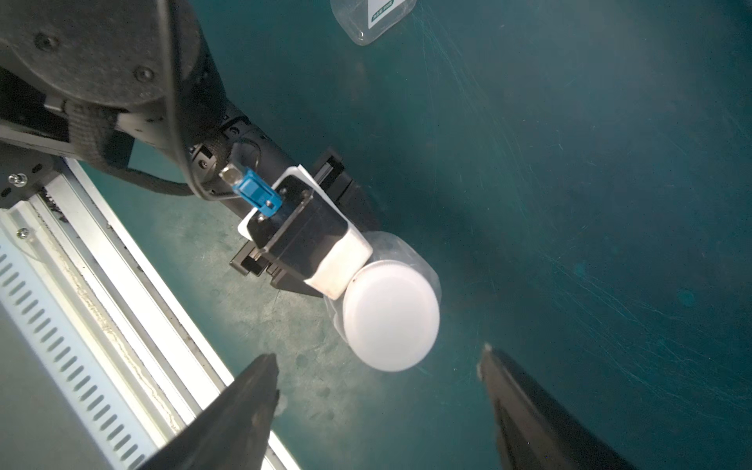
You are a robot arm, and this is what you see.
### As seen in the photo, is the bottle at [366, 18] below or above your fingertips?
Above.

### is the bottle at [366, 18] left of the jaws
Yes.

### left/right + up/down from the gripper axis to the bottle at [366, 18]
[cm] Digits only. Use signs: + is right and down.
(-1.3, -13.9)

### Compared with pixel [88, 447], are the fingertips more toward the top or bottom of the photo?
Top.

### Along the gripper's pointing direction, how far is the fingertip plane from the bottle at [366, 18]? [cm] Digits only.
25.8

